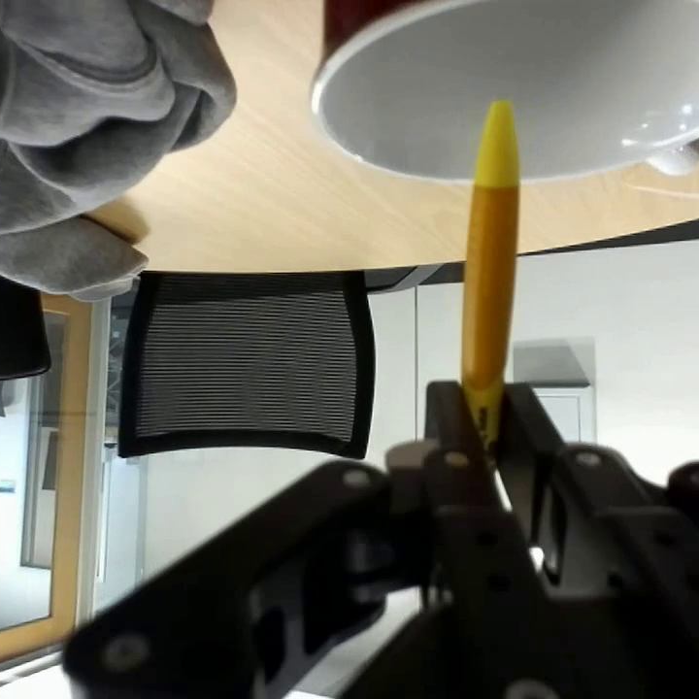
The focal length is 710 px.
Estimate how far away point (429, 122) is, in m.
0.179
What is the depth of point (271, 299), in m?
1.341
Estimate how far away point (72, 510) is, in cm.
427.0
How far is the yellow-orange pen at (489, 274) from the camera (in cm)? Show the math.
True span ≈ 1.1 cm
Edges: (464, 273), (515, 277)
Apparent span = √((515 - 464)² + (277 - 273)²) = 51 px
Distance from the camera = focal length × true span / apparent span = 710 × 1.1 / 51 = 15.3 cm
